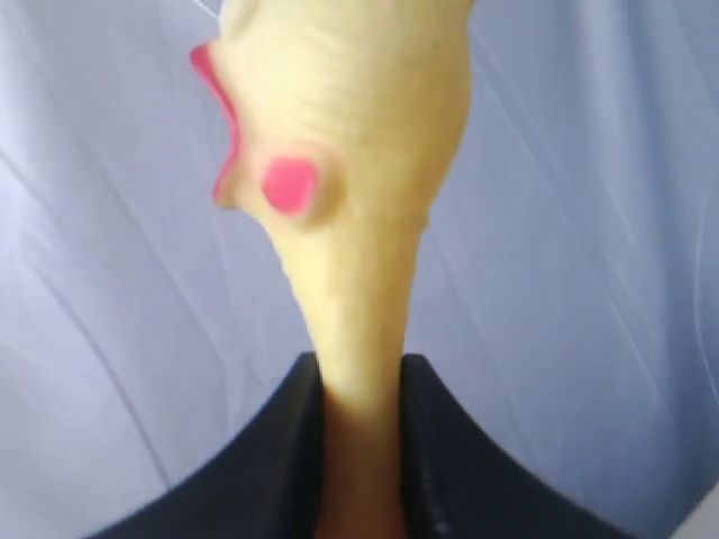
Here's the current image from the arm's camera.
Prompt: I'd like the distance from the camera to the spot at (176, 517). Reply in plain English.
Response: I'd estimate 6.1 cm.

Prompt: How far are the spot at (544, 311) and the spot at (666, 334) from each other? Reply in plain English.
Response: About 23.2 cm, straight-line.

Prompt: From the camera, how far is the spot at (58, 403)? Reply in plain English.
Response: I'd say 49.3 cm.

